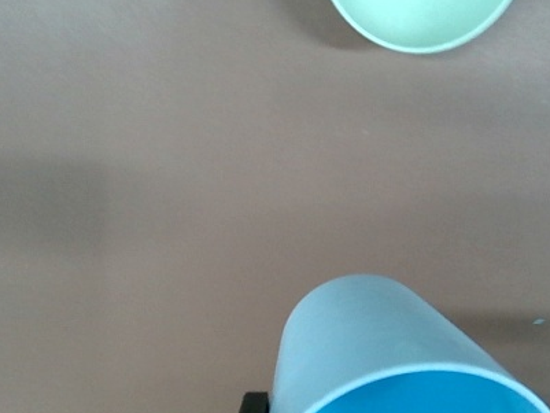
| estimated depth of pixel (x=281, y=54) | 0.394 m |
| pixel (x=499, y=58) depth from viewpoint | 0.398 m |
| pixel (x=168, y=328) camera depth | 0.459 m |
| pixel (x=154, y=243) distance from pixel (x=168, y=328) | 0.079 m |
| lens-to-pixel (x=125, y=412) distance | 0.484 m |
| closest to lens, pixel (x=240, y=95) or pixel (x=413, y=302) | pixel (x=413, y=302) |
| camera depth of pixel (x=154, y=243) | 0.435 m |
